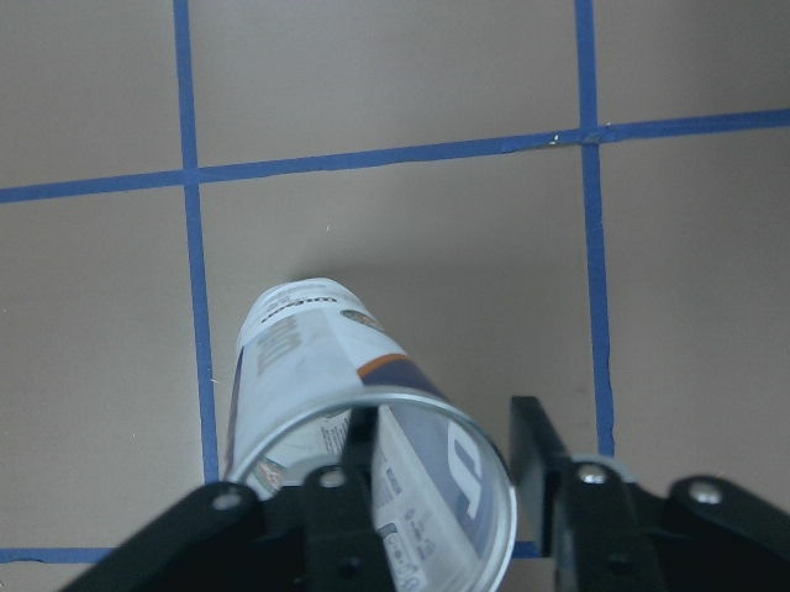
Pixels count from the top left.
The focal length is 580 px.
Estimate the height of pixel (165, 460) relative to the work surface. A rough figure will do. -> 0 millimetres.
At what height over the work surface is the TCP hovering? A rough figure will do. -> 184 millimetres.
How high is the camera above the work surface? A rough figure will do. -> 343 millimetres.
